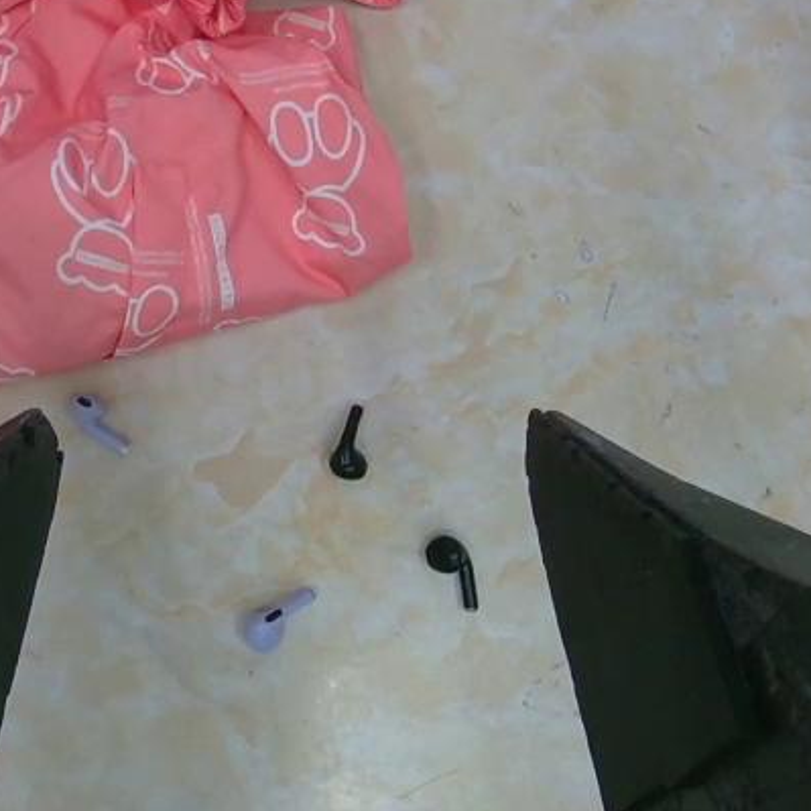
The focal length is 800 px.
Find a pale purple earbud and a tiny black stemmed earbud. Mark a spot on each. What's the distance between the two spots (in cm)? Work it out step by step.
Pale purple earbud: pixel (86, 409), depth ≈ 34.2 cm
Tiny black stemmed earbud: pixel (448, 557), depth ≈ 33.1 cm
Difference in the image plane ≈ 16.5 cm
Depth difference = 34.2 − 33.1 = 1.1 cm
Distance = √(difference in the image plane² + depth difference²) = √(16.5² + 1.1²) = 16.5 cm
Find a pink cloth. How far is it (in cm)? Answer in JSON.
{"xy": [86, 165], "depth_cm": 29.8}
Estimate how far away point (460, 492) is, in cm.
34.4
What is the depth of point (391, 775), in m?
0.316
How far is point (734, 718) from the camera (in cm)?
7.8
